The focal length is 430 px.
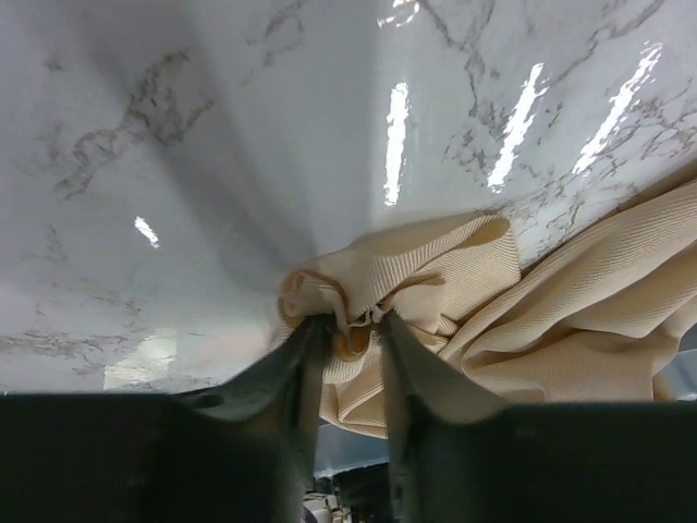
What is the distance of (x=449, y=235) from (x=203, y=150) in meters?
0.065

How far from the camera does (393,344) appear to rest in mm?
107

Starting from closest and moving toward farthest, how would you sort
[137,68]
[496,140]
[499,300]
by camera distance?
[137,68] < [496,140] < [499,300]

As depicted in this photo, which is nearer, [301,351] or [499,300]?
[301,351]

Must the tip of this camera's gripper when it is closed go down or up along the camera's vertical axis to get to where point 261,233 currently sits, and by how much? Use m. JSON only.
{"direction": "up", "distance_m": 0.026}

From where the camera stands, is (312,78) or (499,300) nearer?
(312,78)

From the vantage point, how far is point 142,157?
76mm

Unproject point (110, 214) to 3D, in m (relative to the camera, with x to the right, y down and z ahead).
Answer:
(-0.050, -0.010, 0.088)

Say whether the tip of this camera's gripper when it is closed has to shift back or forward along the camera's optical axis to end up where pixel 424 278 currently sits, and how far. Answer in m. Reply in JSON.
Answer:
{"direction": "back", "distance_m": 0.020}

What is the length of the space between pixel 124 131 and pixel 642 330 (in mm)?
172

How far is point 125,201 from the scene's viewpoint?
0.085 metres

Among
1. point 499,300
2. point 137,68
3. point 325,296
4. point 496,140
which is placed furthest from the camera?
point 499,300

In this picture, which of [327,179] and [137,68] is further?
[327,179]

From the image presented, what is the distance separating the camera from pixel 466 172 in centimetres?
9.8

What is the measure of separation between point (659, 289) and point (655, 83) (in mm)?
88

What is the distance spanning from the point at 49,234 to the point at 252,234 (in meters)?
0.042

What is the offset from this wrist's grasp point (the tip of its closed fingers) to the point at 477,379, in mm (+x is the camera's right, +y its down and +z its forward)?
(54, 31, 31)

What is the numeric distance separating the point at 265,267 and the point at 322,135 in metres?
0.049

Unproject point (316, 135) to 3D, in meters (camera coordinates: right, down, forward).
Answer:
(-0.007, -0.024, 0.080)

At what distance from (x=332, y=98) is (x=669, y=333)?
179 millimetres

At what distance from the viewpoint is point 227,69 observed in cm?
6.5

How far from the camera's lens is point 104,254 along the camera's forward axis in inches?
3.90

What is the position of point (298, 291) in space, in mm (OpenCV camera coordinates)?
(-16, 8, 125)

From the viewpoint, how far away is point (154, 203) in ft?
0.287

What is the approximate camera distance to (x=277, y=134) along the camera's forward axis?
78 mm

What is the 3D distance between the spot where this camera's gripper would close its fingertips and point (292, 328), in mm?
21

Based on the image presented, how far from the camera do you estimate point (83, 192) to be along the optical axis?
0.081 m
